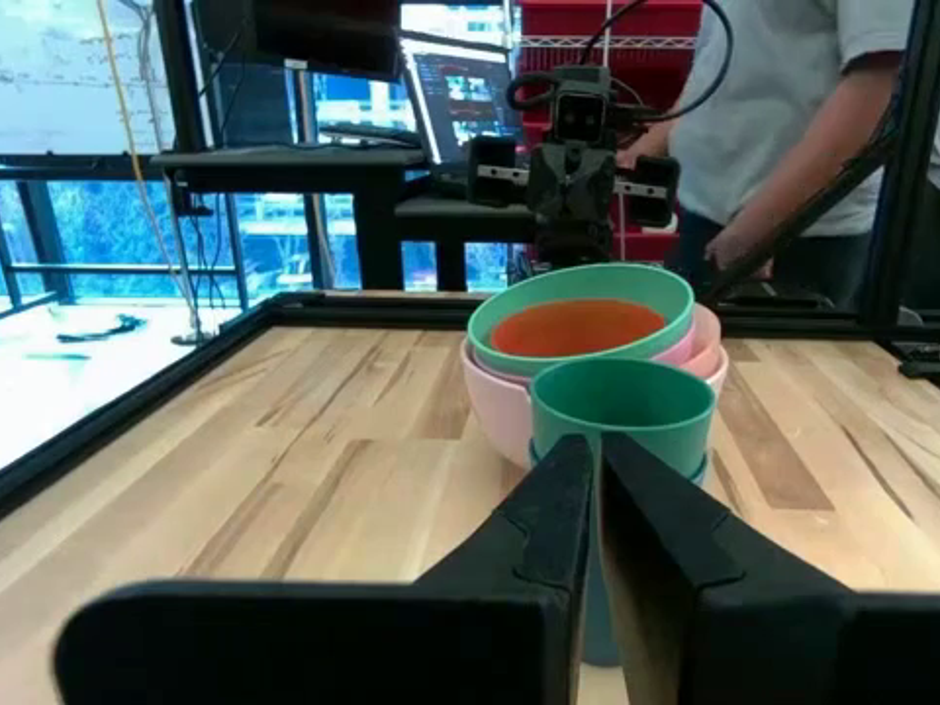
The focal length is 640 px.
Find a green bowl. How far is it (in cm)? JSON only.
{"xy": [643, 284], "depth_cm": 46.3}
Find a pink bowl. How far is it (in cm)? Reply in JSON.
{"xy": [707, 341], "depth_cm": 41.4}
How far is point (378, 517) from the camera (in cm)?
40.7
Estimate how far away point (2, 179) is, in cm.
305.1
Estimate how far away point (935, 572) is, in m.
0.360
